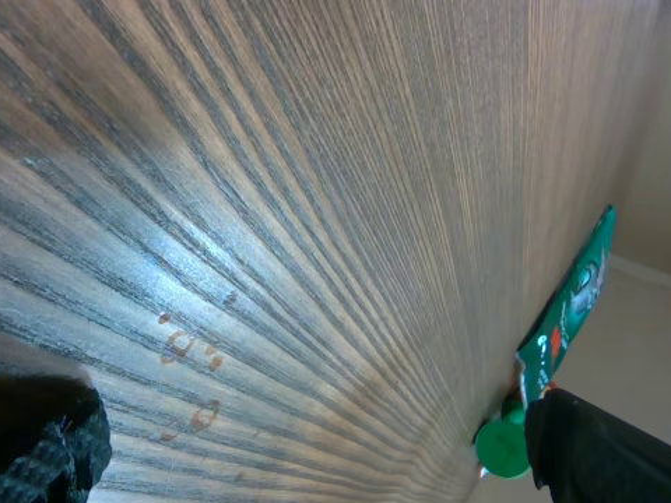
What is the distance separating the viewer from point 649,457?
6.7 centimetres

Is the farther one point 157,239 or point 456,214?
point 456,214

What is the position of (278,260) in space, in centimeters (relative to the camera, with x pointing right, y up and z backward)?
(-1.6, -0.3, -12.7)

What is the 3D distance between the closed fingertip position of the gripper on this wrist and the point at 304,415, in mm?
89

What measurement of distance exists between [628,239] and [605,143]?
0.564 meters

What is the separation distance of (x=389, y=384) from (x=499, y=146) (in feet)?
0.440

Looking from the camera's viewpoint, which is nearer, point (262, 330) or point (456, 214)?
point (262, 330)

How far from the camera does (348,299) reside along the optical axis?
6.60 inches

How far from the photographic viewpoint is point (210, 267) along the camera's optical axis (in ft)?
0.355

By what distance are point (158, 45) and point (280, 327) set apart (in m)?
0.088

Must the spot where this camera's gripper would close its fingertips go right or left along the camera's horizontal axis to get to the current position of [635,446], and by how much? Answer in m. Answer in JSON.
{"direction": "right", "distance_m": 0.049}

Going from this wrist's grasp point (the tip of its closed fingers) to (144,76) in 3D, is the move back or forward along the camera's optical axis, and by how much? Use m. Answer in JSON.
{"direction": "back", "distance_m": 0.017}

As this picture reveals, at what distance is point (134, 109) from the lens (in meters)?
0.079

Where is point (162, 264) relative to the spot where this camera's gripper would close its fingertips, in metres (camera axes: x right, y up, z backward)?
(-0.034, 0.031, -0.002)

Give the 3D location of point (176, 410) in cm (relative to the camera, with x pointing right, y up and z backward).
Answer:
(-4.2, -4.2, -11.9)

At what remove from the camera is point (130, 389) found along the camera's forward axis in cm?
10.4

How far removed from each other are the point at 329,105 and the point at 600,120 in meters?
0.355

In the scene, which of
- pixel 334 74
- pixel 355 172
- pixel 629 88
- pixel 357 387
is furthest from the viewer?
pixel 629 88

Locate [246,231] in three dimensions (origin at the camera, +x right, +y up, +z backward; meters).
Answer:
(-0.022, 0.005, -0.113)

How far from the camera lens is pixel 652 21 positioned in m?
0.388

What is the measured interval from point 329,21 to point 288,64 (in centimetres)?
1.6

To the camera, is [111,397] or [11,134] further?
[111,397]

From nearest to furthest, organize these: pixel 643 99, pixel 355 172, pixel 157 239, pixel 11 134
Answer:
1. pixel 11 134
2. pixel 157 239
3. pixel 355 172
4. pixel 643 99

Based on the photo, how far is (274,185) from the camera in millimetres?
114

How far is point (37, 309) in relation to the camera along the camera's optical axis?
0.261 feet

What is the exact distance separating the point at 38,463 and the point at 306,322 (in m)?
0.089

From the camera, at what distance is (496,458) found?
0.573 metres
